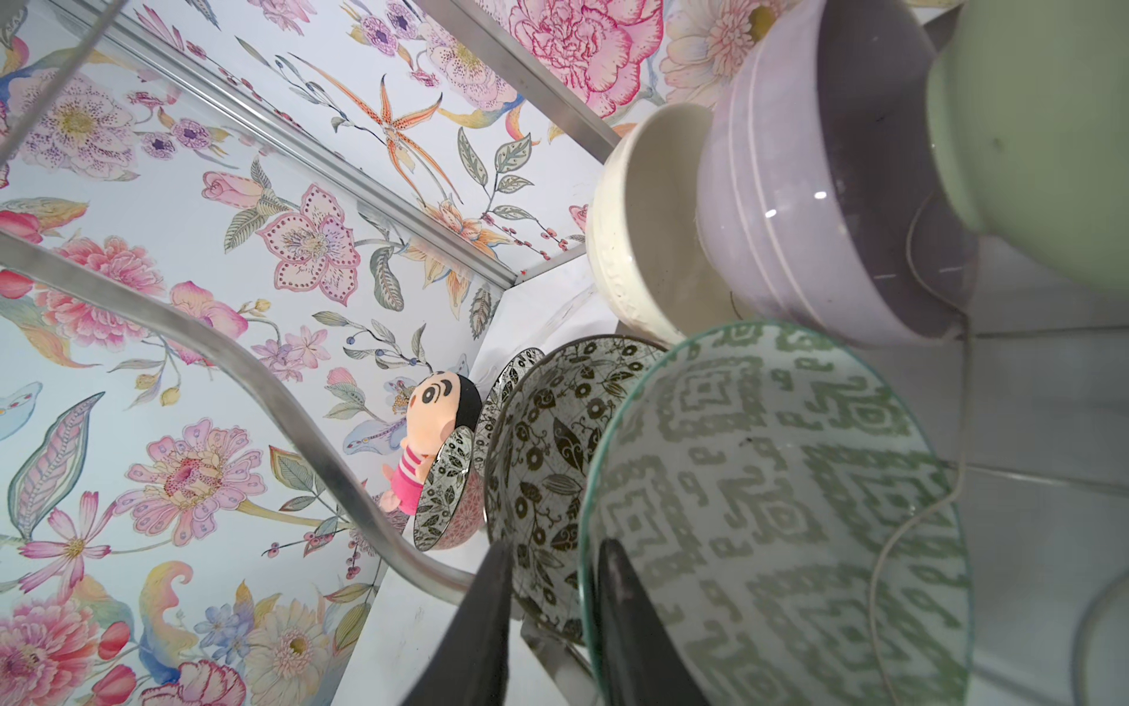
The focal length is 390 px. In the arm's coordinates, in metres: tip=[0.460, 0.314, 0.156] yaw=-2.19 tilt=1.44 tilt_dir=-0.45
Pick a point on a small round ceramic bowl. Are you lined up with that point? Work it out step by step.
Small round ceramic bowl: at (664, 290)
Where the gripper would land if it went straight down: (669, 604)
Error right in the image ≈ 0.037 m
Error up in the image ≈ 0.101 m
Image right, in the arm's axes = (cos(yaw), sin(yaw)) = (cos(-2.19), sin(-2.19)) = (-0.580, -0.814)
Image up, in the arm's axes = (-sin(yaw), cos(yaw)) = (0.814, -0.580)
Move = error right * image right + error up * image up = 0.037 * (-0.580, -0.814) + 0.101 * (0.814, -0.580) = (0.061, -0.089) m
Goal = tip + move = (0.460, 0.314) + (0.061, -0.089) = (0.521, 0.225) m
Length of the move = sqrt(0.061^2 + (-0.089)^2) = 0.108 m
Lined up (within 0.02 m)? 0.108 >= 0.02, so no
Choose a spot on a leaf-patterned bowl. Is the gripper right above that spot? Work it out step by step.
Leaf-patterned bowl: at (566, 398)
Where the gripper would land if it went straight down: (669, 604)
Error right in the image ≈ -0.036 m
Error up in the image ≈ 0.098 m
Image right, in the arm's axes = (cos(yaw), sin(yaw)) = (cos(-2.19), sin(-2.19)) = (-0.580, -0.814)
Image up, in the arm's axes = (-sin(yaw), cos(yaw)) = (0.814, -0.580)
Move = error right * image right + error up * image up = -0.036 * (-0.580, -0.814) + 0.098 * (0.814, -0.580) = (0.101, -0.028) m
Goal = tip + move = (0.460, 0.314) + (0.101, -0.028) = (0.561, 0.286) m
Length of the move = sqrt(0.101^2 + (-0.028)^2) = 0.105 m
Lined up (within 0.02 m)? 0.105 >= 0.02, so no
